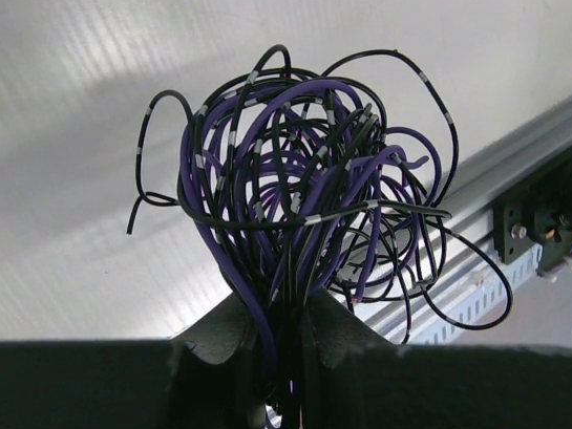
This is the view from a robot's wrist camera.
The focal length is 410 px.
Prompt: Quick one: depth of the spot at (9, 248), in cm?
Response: 17.0 cm

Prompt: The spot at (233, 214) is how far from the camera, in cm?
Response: 10.9 cm

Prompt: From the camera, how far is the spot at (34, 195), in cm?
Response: 16.9 cm

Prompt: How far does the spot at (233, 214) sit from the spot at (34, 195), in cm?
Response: 10.9 cm

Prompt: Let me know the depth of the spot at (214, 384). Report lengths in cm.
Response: 4.4 cm

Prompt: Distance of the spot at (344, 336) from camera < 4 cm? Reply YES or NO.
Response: NO

